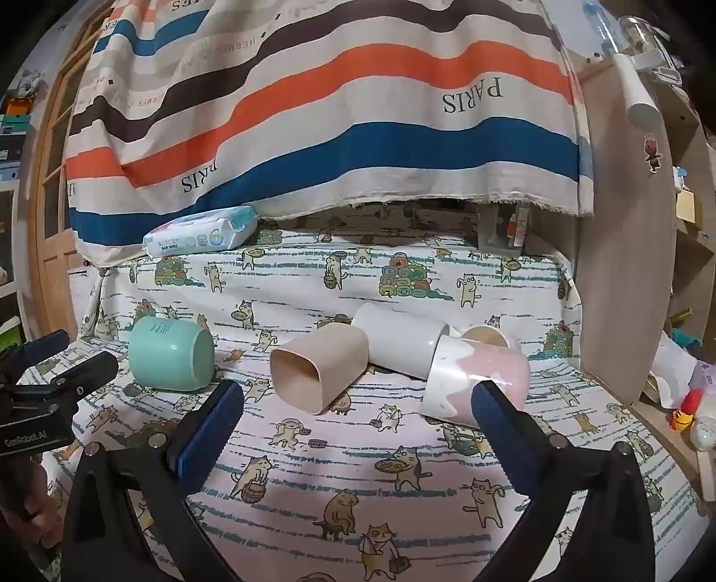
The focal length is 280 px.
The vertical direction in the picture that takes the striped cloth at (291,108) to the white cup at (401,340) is down.
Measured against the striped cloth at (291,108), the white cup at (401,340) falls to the right in the image.
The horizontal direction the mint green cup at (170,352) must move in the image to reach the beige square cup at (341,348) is right.
